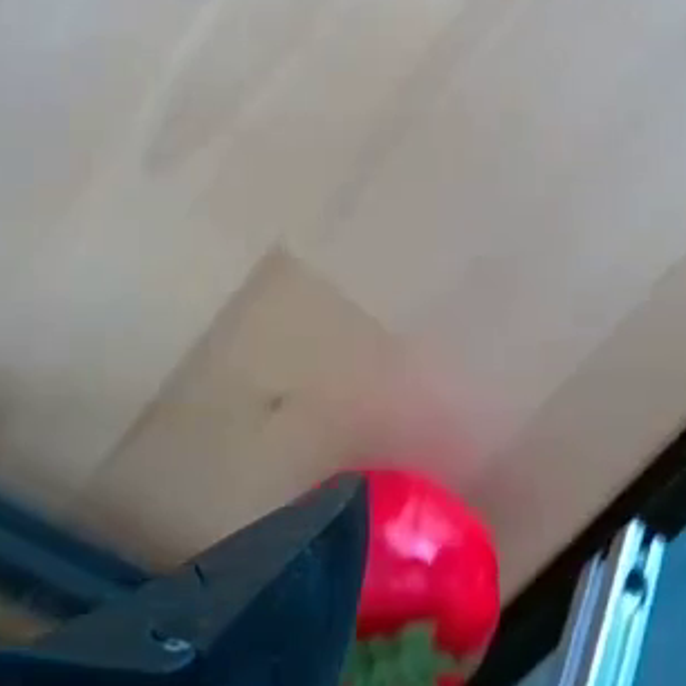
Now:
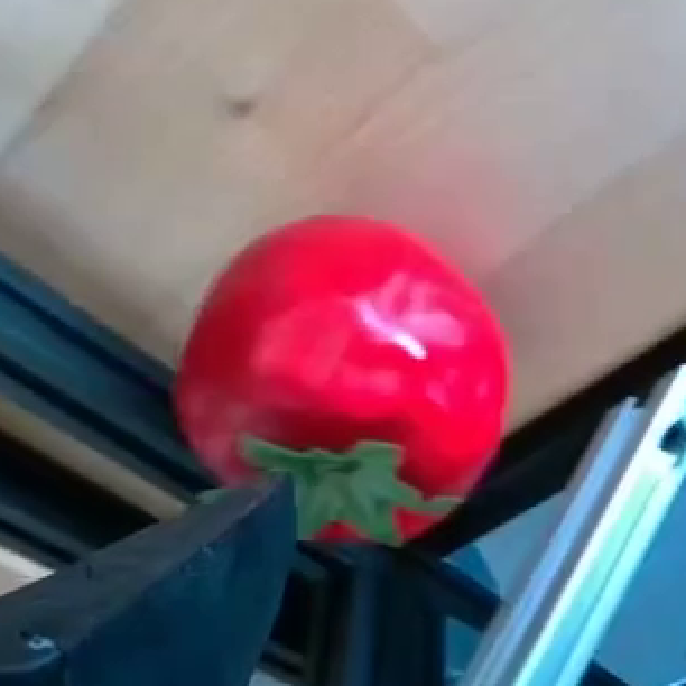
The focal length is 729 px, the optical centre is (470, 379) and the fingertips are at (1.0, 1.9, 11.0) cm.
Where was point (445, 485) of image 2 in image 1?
[468, 648]
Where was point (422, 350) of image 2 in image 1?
[433, 557]
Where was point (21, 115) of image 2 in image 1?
[116, 437]
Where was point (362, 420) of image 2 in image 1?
[402, 612]
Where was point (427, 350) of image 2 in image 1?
[437, 555]
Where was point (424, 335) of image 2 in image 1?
[436, 542]
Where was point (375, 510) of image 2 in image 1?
[419, 678]
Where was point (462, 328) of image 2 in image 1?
[460, 531]
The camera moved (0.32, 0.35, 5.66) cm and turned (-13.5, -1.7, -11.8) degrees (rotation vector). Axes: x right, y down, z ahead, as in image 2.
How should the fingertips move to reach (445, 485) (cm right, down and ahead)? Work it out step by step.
In image 1: (468, 648)
Lens distortion: small, but the point shifts too little to triangulate reliably
Depth ~ 15.6 cm
Right of the camera = (x - centre x) * depth / focal length = (445 - 470) * 15.6 / 729 = -0.5 cm
Down from the camera = (y - centre y) * depth / focal length = (485 - 379) * 15.6 / 729 = 2.3 cm
From the fingertips = (right, down, depth) - fingertips = (-0.5, 2.3, 15.6) - (1.0, 1.9, 11.0) = (-1.5, 0.4, 4.6) cm
If I closed now, would that point be between the fingertips? no
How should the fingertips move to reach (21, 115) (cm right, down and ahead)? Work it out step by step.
In image 1: (116, 437)
Lens distortion: small
Corrected for the turn = (116, 437) rotated by (13.5, 1.7, 11.8) degrees = (149, 193)
Shift in x = 149 - 21 = 128 px
Pixels from centre = 149 - 470 = -321 px
Depth = (focal length * move right - pixels from centre * move ahead) / shift = (729 * 0.32 - (-321) * 5.66) / 128 = (233.28 - (-1816.86)) / 128 = 2050.14 / 128 = 16.0 cm
Right of the camera ~ -10.0 cm
Down from the camera ~ -5.9 cm
From the fingertips = (right, down, depth) - fingertips = (-10.0, -5.9, 16.0) - (1.0, 1.9, 11.0) = (-11.0, -7.8, 5.0) cm
If I closed now, would that point be between the fingertips? no
